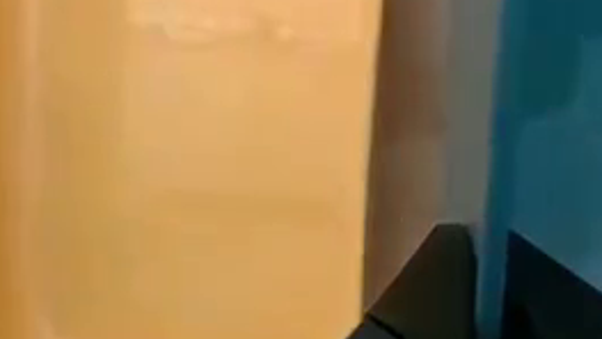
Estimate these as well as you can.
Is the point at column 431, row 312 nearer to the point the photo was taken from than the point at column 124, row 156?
Yes.
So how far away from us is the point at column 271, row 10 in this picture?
It's 22.4 centimetres away.
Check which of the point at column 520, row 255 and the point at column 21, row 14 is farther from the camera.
The point at column 21, row 14 sits farther back.
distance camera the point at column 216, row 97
Roughly 23.4 centimetres.
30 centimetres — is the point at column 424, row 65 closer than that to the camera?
Yes.
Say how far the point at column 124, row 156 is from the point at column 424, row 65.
Roughly 10.1 centimetres in a straight line.
